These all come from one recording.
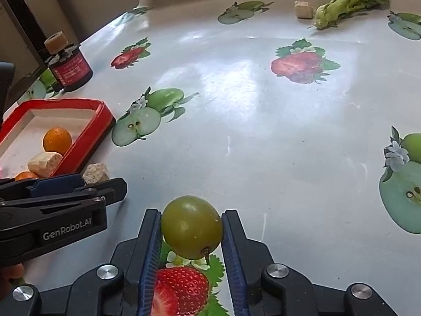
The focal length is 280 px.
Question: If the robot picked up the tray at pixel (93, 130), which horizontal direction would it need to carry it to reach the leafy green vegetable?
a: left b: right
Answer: b

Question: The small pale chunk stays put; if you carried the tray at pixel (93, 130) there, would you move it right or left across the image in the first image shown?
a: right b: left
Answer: a

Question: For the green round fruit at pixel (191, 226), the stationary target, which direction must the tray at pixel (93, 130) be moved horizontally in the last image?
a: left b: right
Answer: b

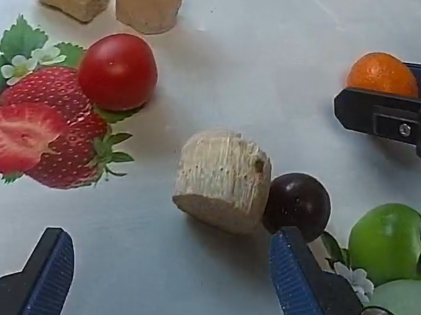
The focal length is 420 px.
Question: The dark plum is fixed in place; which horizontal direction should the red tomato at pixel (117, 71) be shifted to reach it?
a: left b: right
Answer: b

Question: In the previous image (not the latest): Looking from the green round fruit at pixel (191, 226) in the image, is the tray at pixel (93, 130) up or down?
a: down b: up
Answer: b

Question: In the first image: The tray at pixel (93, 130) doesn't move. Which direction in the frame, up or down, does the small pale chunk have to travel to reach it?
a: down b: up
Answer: a

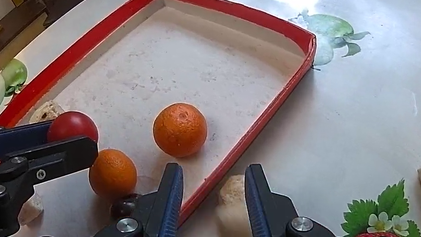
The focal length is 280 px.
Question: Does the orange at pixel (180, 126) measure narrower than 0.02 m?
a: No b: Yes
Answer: a

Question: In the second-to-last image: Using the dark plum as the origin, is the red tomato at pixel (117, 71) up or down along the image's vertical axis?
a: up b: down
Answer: a

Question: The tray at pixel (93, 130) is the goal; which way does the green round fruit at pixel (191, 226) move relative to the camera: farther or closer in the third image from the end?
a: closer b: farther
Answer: b

